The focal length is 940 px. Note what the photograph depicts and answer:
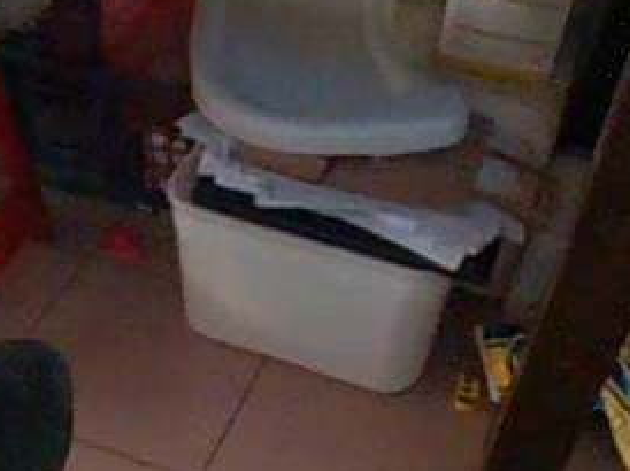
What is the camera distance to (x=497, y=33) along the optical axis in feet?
3.28

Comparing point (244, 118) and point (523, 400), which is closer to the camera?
point (523, 400)

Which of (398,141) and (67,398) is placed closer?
(67,398)

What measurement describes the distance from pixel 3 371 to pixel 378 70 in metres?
0.93

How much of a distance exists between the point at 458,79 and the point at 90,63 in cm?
43.6

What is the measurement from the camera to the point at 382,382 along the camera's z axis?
99.4cm

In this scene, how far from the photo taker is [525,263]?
910 millimetres

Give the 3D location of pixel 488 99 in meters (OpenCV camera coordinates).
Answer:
(0.181, -0.139, 0.987)

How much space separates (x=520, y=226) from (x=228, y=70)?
0.34 m

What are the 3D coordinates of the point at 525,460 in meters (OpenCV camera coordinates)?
(0.169, 0.179, 0.728)

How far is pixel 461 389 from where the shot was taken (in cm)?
100.8

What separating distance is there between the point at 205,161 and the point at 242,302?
0.16 meters

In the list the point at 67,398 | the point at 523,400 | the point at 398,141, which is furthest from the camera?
the point at 398,141

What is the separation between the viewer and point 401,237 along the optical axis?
87.2cm

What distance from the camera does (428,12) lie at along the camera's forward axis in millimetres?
1089

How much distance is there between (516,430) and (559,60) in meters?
0.46

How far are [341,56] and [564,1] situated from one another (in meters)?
0.23

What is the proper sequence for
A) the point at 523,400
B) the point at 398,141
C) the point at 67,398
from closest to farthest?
the point at 67,398, the point at 523,400, the point at 398,141

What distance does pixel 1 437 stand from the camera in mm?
77

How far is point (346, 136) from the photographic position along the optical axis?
91.1 centimetres

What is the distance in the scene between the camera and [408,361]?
972 mm

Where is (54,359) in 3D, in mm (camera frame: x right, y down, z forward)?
(-26, 12, 93)
